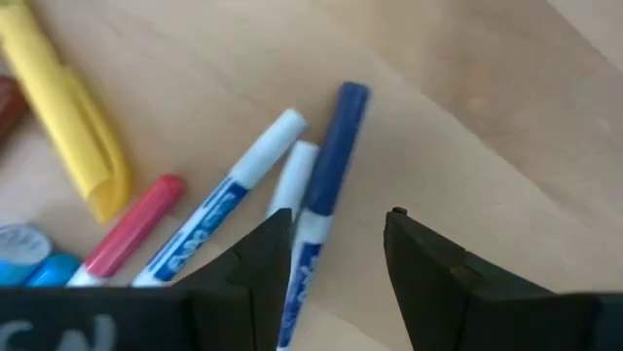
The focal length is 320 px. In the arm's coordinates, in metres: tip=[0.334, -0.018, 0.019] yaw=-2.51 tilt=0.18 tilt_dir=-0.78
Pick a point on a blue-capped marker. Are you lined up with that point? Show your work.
Blue-capped marker: pixel (333, 146)
Going straight down, the gripper lands at: (341, 214)
Gap right in the picture: about -0.004 m
Gap up in the picture: about 0.027 m
Picture right, in the arm's axes = (cos(yaw), sin(yaw)) = (cos(-2.51), sin(-2.51)) = (-0.807, -0.590)
Picture up, in the arm's axes = (-sin(yaw), cos(yaw)) = (0.590, -0.807)
Move = gap right * picture right + gap up * picture up = -0.004 * (-0.807, -0.590) + 0.027 * (0.590, -0.807) = (0.019, -0.019) m
Target = tip + move = (0.334, -0.018) + (0.019, -0.019) = (0.353, -0.037) m
Distance to move = sqrt(0.019^2 + (-0.019)^2) = 0.027 m
Lined up (within 0.02 m)? 0.027 >= 0.02, so no
